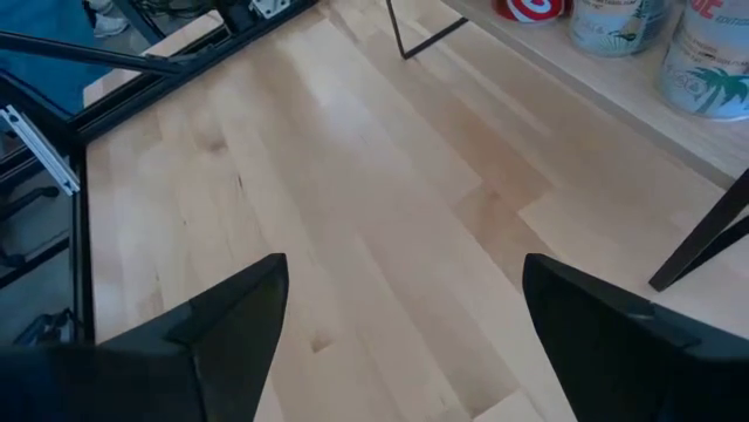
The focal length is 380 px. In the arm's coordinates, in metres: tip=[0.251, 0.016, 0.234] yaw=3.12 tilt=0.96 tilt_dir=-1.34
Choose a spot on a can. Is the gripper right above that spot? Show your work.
Can: at (617, 27)
Where the gripper would land: (488, 387)
Offset right in the picture ≈ 0.117 m
Offset up in the picture ≈ 0.173 m
Picture right, in the arm's axes = (cos(yaw), sin(yaw)) = (cos(3.12), sin(3.12)) = (-1.000, 0.022)
Picture up, in the arm's axes = (-sin(yaw), cos(yaw)) = (-0.022, -1.000)
Move = offset right · picture right + offset up · picture up = 0.117 · (-1.000, 0.022) + 0.173 · (-0.022, -1.000) = (-0.121, -0.170) m
Goal = tip + move = (0.251, 0.016) + (-0.121, -0.170) = (0.130, -0.154) m
Distance to move = √((-0.121)² + (-0.170)²) = 0.209 m
Lined up (within 0.02 m)? 0.209 ≥ 0.02, so no
